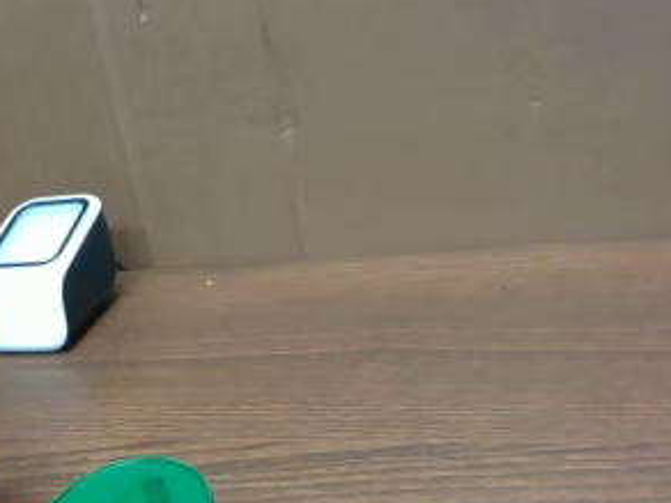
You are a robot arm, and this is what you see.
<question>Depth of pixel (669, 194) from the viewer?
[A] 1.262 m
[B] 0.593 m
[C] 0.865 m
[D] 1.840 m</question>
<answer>[B]</answer>
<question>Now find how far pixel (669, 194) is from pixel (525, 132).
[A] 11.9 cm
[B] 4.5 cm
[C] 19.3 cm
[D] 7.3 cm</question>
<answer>[A]</answer>
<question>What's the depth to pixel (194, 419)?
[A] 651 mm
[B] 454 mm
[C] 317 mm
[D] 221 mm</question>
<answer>[B]</answer>
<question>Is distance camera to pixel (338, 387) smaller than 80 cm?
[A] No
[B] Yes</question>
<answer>[B]</answer>
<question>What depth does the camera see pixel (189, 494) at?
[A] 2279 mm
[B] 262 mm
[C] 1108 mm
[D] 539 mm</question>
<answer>[B]</answer>
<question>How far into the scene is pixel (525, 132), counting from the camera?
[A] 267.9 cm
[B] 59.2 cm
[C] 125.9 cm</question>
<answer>[B]</answer>
